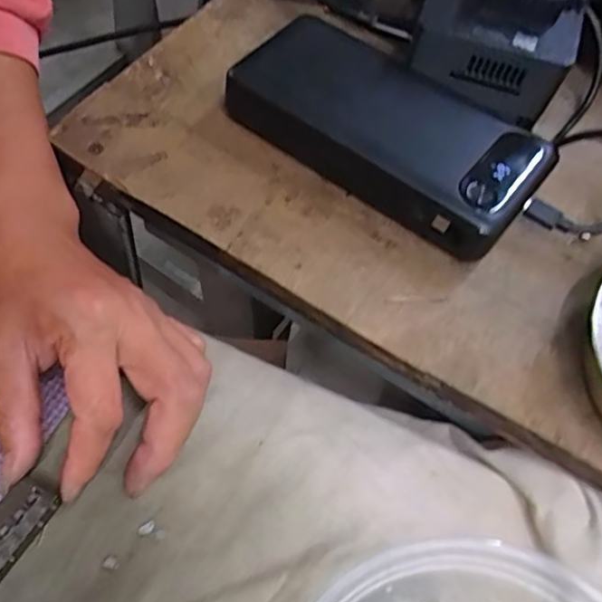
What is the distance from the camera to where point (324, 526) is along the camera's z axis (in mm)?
234

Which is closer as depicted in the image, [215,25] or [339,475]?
[339,475]

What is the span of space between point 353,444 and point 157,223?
5.65 inches

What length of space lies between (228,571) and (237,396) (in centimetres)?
7.8

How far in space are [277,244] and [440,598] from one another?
0.167m

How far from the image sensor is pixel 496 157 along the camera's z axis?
0.949 ft

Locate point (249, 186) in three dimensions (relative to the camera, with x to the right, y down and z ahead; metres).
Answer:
(-0.027, -0.058, 0.297)

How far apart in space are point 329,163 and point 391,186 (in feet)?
0.116

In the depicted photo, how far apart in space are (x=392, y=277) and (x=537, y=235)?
7.8 cm

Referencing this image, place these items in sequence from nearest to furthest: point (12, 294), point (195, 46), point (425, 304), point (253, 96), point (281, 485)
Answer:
1. point (12, 294)
2. point (281, 485)
3. point (425, 304)
4. point (253, 96)
5. point (195, 46)

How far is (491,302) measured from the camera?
274mm

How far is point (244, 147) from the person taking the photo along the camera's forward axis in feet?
1.013

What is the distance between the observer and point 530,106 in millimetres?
322

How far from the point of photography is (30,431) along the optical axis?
216 millimetres

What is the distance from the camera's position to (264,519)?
0.759 feet

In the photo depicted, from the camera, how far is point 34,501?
0.213 meters

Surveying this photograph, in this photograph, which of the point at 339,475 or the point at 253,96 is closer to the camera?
the point at 339,475

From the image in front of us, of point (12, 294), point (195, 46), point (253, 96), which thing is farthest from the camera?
point (195, 46)

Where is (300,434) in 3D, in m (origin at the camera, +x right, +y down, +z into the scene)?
(-0.001, 0.061, 0.259)

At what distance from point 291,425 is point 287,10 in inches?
10.28

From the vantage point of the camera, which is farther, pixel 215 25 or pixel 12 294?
pixel 215 25

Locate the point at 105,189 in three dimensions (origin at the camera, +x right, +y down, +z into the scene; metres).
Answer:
(-0.102, -0.057, 0.293)

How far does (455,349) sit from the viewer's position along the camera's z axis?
258mm
